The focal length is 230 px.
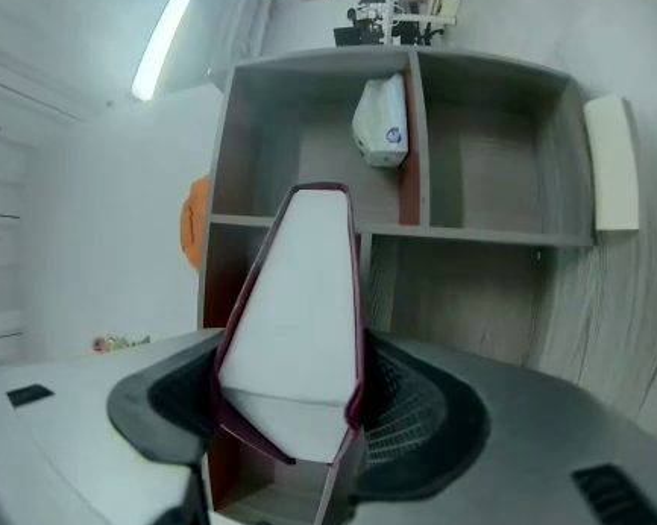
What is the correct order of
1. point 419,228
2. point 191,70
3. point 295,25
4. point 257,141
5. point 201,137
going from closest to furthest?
point 419,228
point 257,141
point 201,137
point 191,70
point 295,25

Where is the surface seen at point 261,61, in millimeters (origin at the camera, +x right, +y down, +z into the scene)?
(-97, -306, 258)

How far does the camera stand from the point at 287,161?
39.4 cm

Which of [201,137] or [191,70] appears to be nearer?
[201,137]

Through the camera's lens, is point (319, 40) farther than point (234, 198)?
Yes

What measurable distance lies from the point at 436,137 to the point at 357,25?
2669 millimetres

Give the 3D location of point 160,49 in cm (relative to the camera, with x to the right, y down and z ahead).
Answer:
(-121.3, -151.5, 94.3)

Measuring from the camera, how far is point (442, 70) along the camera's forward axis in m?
0.258

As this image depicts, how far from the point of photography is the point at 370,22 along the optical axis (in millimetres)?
1609

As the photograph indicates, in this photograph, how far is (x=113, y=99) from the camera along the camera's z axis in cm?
104.4

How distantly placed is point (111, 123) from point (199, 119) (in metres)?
0.424

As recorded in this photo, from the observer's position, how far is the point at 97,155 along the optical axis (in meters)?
0.477

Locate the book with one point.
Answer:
(293, 289)

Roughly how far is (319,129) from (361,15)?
2608 millimetres

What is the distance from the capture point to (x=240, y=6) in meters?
1.937

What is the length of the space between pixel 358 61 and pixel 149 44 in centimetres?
184.2

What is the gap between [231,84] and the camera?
26.6 centimetres

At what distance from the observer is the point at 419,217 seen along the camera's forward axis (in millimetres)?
256
